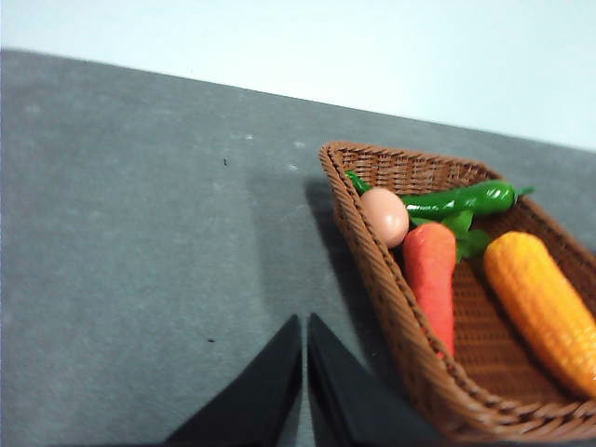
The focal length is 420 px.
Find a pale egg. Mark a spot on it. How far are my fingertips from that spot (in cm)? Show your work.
Where the fingertips would meet: at (308, 325), depth: about 12.3 cm
Pale egg: at (384, 217), depth: about 35.0 cm
Forward = object depth - fingertip depth = 35.0 - 12.3 = 22.7 cm
Right of the fingertips: about 6.4 cm
Down from the fingertips: about -3.5 cm
Straight-line distance = sqrt(forward^2 + right^2 + down^2) = sqrt(22.7^2 + 6.4^2 + (-3.5)^2) = 23.8 cm
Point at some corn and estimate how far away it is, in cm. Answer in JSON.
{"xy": [545, 308], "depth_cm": 29.0}
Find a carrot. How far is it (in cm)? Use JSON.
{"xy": [430, 280], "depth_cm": 30.0}
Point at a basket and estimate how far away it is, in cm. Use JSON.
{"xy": [391, 336], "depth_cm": 26.3}
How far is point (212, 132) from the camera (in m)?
0.530
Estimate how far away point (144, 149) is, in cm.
45.2
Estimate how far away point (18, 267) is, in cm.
27.8
